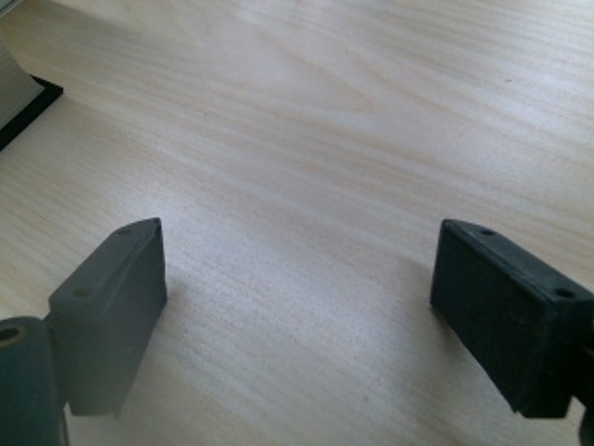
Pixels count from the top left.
The camera sees the spot at column 208, row 268 at a depth of 0.109m.
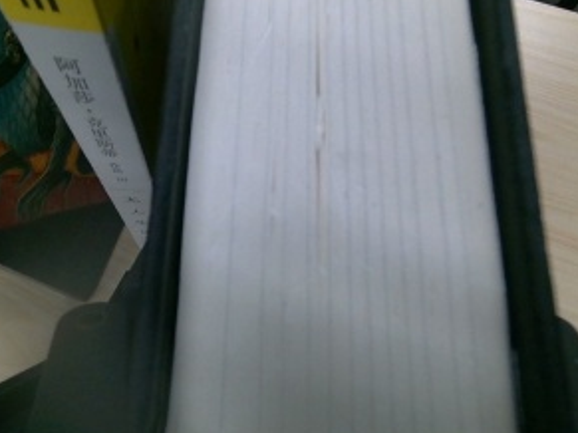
The camera sees the spot at column 382, row 287 at a depth of 0.062m.
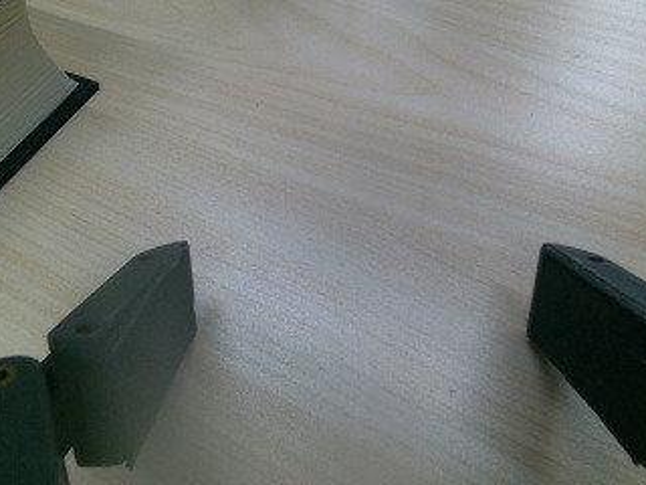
The camera sees the spot at column 529, row 332 at a depth of 0.101m.
